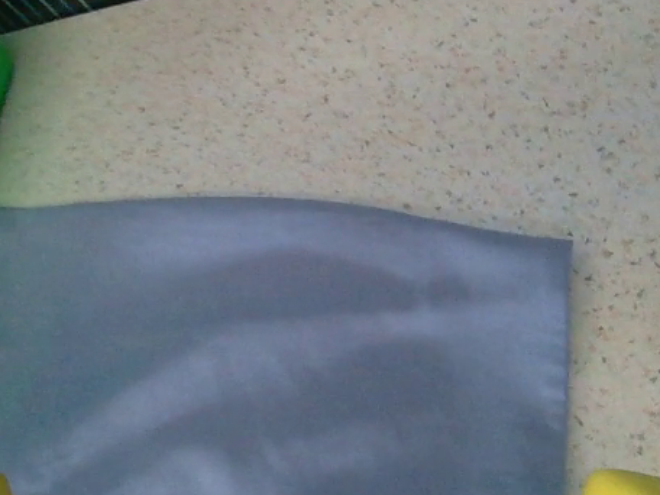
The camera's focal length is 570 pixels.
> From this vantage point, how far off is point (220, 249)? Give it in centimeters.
Around 32.4 cm.
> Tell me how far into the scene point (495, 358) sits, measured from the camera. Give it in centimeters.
Around 24.5 cm.
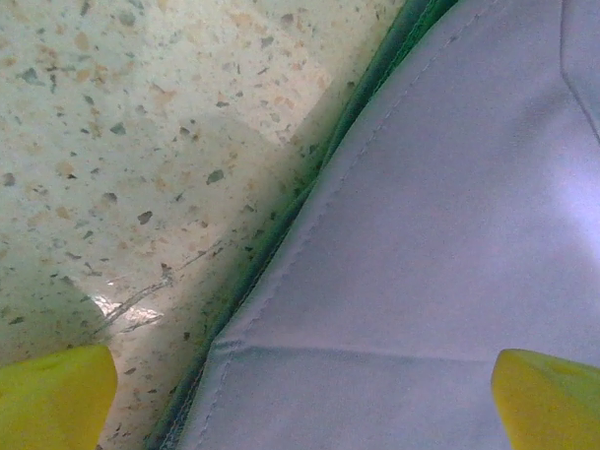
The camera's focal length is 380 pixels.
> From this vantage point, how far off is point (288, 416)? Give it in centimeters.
Around 13.2 cm.
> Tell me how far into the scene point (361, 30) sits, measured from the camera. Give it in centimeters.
Around 9.5 cm.
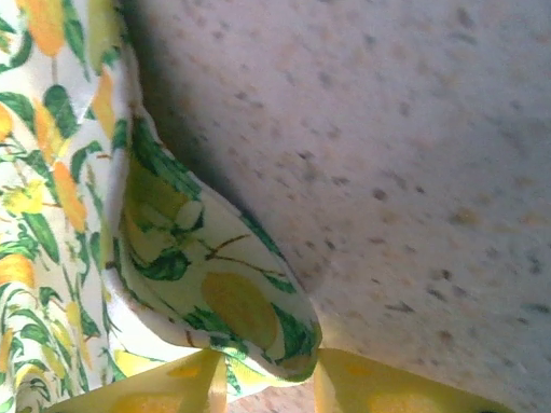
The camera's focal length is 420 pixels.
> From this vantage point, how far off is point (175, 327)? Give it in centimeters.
Around 8.7 cm.
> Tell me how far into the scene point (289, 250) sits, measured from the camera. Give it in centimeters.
Around 9.1 cm.
